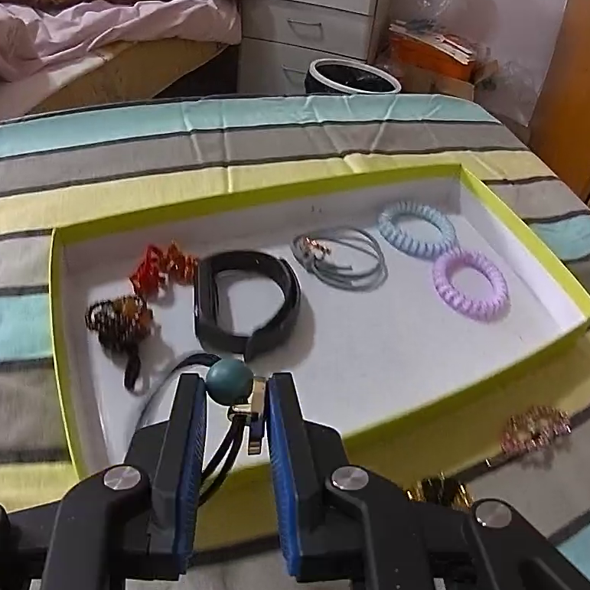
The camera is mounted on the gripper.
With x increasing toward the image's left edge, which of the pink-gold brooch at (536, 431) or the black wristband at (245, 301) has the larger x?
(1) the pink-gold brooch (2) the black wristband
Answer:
(2) the black wristband
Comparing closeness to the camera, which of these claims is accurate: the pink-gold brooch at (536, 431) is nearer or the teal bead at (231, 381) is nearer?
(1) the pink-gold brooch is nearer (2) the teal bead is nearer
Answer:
(2) the teal bead is nearer
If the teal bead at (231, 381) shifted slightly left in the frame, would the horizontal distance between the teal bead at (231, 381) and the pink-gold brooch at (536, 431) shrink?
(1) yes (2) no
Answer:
(2) no
